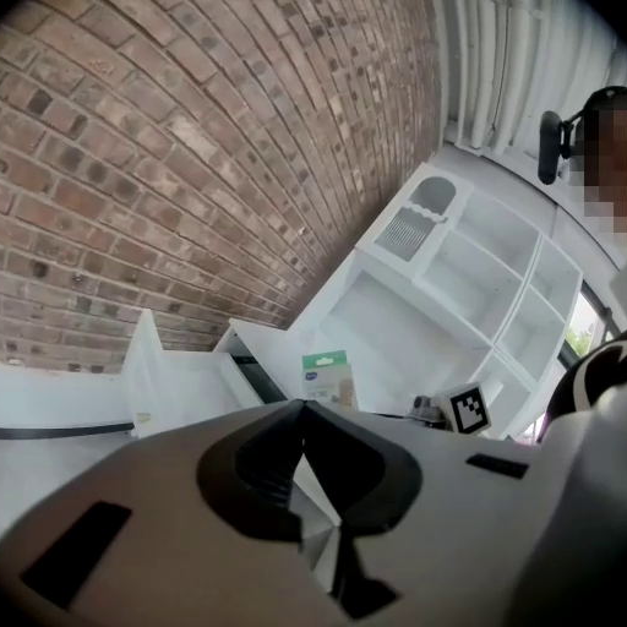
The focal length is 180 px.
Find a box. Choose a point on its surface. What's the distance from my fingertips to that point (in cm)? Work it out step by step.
Where the fingertips would meet: pixel (312, 396), depth ≈ 11.0 cm
Box: pixel (327, 377), depth ≈ 24.4 cm
Forward = object depth - fingertip depth = 24.4 - 11.0 = 13.4 cm
Right of the fingertips ≈ 3.0 cm
Down from the fingertips ≈ 3.8 cm
Total distance = sqrt(forward^2 + right^2 + down^2) = sqrt(13.4^2 + 3.0^2 + 3.8^2) = 14.2 cm
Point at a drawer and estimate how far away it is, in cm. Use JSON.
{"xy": [181, 390], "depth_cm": 43.9}
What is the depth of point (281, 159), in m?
0.449
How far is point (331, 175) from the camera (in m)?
0.607
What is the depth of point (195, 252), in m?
0.468
